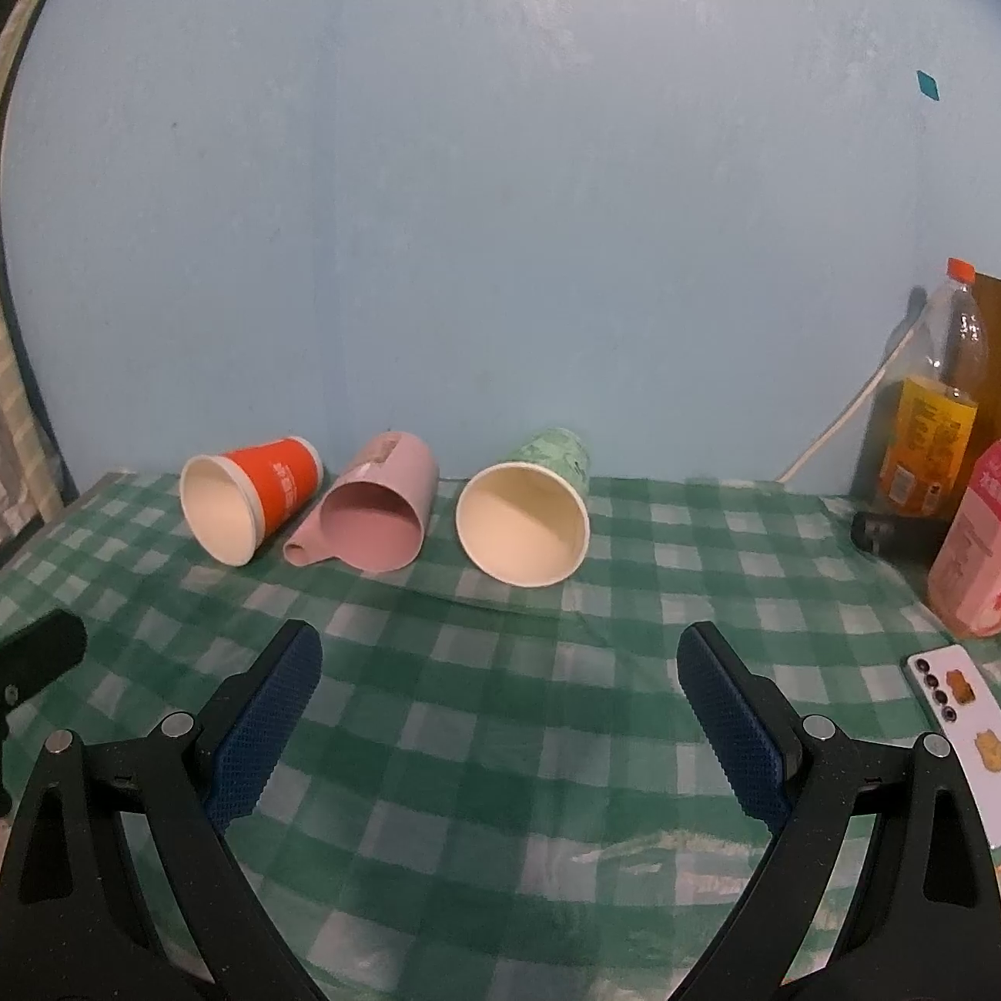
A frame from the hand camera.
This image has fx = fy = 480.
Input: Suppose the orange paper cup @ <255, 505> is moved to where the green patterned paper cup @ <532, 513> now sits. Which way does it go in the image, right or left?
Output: Right
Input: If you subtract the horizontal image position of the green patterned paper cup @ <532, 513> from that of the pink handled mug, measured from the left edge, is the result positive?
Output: No
